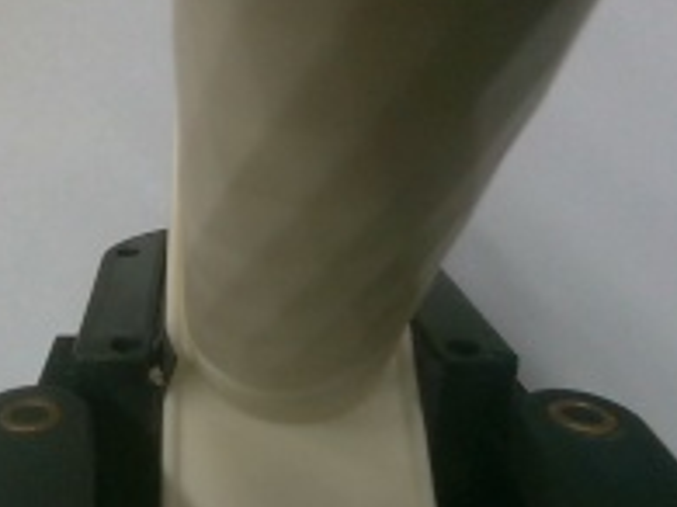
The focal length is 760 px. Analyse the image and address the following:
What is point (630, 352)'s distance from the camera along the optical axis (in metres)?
0.20

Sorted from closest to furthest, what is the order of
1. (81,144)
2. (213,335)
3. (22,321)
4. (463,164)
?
1. (463,164)
2. (213,335)
3. (22,321)
4. (81,144)

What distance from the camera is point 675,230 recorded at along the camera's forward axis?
210 millimetres

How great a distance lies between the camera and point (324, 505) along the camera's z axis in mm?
75

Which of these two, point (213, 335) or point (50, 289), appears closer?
point (213, 335)

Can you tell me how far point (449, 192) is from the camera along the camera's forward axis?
0.183ft

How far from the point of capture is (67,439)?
0.07 m

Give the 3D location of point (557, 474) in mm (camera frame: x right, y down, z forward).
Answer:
(18, 19, 69)

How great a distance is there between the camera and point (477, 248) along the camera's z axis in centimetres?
20.3

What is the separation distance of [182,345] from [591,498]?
0.139 ft

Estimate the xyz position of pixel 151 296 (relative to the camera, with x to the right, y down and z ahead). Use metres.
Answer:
(-0.023, 0.005, 0.089)

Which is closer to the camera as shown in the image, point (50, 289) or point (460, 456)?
point (460, 456)

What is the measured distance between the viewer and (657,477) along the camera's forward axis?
70 millimetres

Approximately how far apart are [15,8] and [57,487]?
0.20 meters

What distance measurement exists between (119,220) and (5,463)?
139 millimetres

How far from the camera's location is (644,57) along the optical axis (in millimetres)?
234

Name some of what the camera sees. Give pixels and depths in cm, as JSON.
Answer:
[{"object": "brush handle", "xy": [338, 151], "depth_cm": 5.0}]

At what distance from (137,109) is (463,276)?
0.10 m
